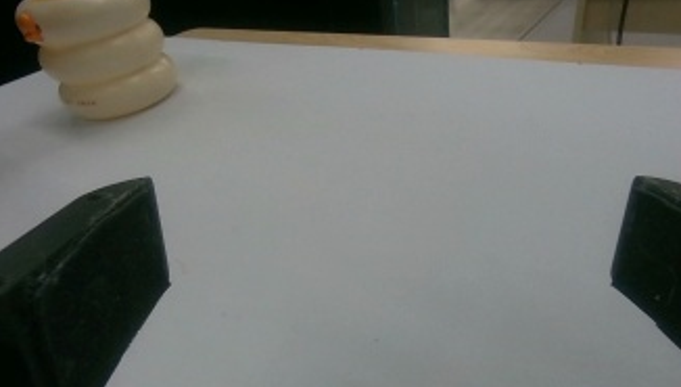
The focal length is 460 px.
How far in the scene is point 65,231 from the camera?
0.230 ft

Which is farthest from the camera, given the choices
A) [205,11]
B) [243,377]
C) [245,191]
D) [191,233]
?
[205,11]

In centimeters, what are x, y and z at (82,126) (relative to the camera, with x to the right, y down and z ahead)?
(-22.7, -5.9, 40.8)

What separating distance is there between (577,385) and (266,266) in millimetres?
137

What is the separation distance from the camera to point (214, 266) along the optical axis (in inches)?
8.76

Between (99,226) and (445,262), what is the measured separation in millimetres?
152

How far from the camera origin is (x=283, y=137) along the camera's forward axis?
0.325 meters

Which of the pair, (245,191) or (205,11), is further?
(205,11)

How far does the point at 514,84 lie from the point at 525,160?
0.104 m

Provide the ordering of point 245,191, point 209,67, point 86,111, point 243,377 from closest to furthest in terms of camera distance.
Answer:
1. point 243,377
2. point 245,191
3. point 86,111
4. point 209,67

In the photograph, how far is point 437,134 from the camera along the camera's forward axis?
289mm

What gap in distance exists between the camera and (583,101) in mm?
292

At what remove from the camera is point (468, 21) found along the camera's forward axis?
2824 mm

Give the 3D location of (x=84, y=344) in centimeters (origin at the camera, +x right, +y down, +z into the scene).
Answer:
(-3.7, 2.2, 6.7)

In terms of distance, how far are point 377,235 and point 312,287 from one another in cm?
4.2

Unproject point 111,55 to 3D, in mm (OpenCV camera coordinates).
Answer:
(-186, -112, 377)

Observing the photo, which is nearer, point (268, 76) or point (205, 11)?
point (268, 76)

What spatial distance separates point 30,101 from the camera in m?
0.493

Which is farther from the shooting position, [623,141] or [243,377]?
[623,141]

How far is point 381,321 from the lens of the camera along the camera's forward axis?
6.98 inches

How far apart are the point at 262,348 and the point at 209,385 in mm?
23

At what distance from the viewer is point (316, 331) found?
180 millimetres

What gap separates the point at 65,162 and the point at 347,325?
283mm
